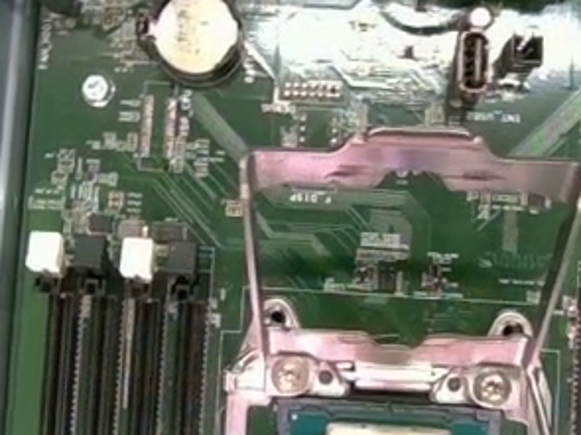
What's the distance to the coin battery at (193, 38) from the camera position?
The coin battery at (193, 38) sits about 186 millimeters away.

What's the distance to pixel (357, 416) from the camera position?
Pixel (357, 416) sits about 176 millimeters away.

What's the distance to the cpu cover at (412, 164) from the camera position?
The cpu cover at (412, 164) sits about 184 millimeters away.

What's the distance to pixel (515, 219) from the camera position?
Pixel (515, 219) sits about 183 millimeters away.

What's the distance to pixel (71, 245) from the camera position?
Pixel (71, 245) sits about 190 millimeters away.

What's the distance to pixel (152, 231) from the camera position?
Pixel (152, 231) sits about 189 millimeters away.

